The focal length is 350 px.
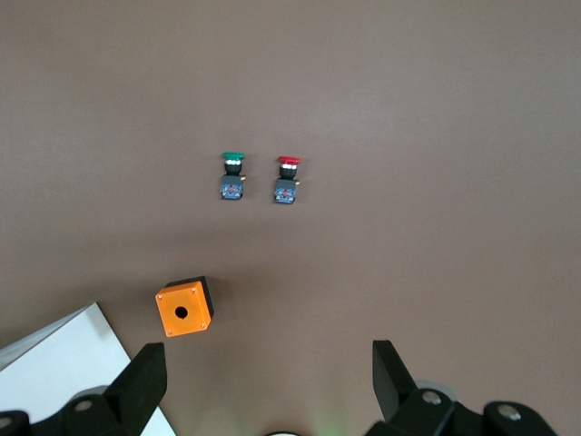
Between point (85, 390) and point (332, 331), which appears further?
point (332, 331)

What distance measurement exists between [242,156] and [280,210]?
11.4 centimetres

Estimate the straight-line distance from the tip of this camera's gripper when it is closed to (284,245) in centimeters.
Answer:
47.5

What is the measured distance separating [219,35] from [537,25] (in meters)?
0.526

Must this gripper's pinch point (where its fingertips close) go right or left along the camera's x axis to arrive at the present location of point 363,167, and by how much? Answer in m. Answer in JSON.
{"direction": "right", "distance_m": 0.135}

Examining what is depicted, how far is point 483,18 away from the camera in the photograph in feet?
1.880

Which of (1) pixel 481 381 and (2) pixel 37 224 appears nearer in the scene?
(2) pixel 37 224

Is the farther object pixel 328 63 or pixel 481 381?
pixel 481 381

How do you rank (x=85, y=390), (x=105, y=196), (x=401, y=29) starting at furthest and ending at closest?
(x=105, y=196), (x=401, y=29), (x=85, y=390)

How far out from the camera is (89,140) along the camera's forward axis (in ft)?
1.990

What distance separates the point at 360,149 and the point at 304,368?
16.80 inches

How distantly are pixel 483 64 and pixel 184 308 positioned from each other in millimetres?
655

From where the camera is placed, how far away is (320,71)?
0.587 m

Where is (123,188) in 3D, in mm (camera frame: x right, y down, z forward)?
(-301, -55, 621)

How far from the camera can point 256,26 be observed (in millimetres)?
575

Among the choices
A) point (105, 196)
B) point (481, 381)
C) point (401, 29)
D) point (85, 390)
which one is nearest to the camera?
point (85, 390)

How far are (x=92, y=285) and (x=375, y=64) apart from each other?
2.109ft

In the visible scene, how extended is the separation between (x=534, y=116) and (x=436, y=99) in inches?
6.86

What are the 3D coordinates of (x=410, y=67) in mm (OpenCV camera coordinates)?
(198, -255, 586)

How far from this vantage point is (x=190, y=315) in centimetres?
59.6

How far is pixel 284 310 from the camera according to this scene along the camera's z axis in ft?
2.163

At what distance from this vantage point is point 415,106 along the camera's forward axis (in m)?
0.597

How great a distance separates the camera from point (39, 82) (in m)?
0.590

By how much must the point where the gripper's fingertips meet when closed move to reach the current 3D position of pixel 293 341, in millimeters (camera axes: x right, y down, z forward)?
(13, 172, 506)

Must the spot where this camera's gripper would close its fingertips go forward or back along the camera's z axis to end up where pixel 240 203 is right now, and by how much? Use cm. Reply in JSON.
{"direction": "forward", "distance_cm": 46.2}

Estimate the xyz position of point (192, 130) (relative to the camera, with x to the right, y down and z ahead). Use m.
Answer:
(-0.172, -0.153, 0.604)

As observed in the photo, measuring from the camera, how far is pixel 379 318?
2.172 feet
